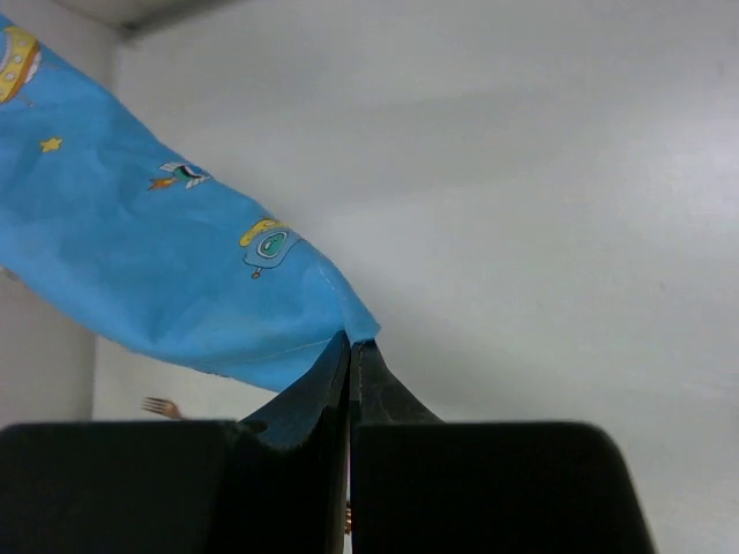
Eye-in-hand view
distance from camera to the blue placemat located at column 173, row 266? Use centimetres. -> The camera is 18.1 cm from the blue placemat located at column 173, row 266.
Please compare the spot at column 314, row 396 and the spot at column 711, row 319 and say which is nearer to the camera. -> The spot at column 314, row 396.
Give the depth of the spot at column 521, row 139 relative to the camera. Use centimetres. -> That's 38.5 cm.
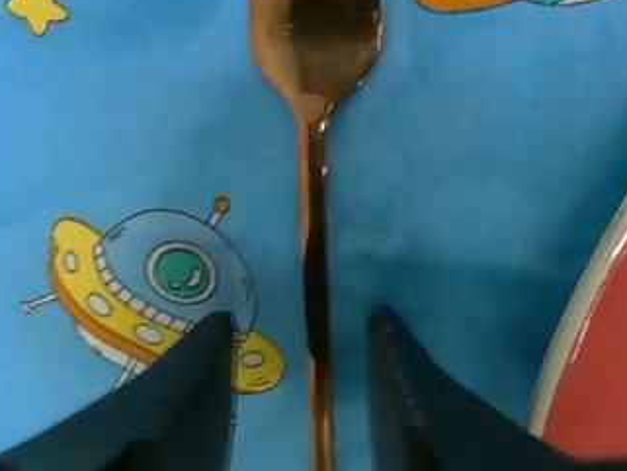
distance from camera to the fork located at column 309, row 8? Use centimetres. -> The camera is 12.9 cm from the fork located at column 309, row 8.
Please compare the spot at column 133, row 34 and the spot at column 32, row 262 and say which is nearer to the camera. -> The spot at column 133, row 34.
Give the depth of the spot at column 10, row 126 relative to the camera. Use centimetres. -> That's 15.8 cm.
